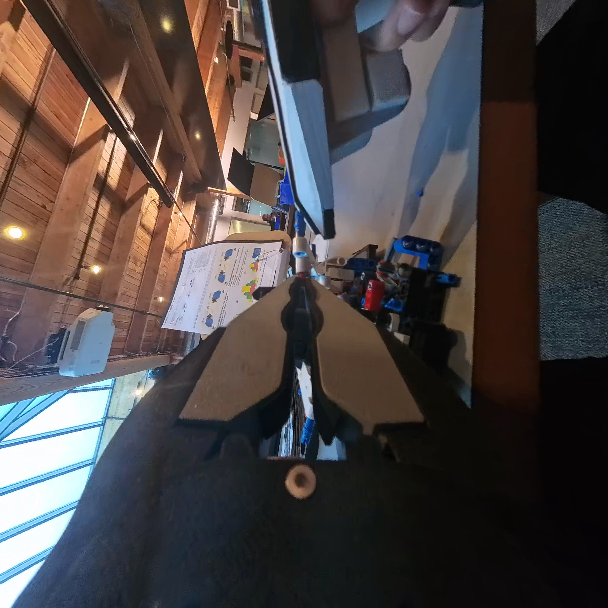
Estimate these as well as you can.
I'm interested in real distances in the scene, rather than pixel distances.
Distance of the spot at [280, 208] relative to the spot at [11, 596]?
approx. 775 cm

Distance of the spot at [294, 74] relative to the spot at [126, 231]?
approx. 535 cm

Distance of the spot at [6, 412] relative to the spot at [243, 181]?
approx. 515 cm

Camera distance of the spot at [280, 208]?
approx. 223 cm

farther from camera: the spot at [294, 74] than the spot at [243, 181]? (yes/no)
no

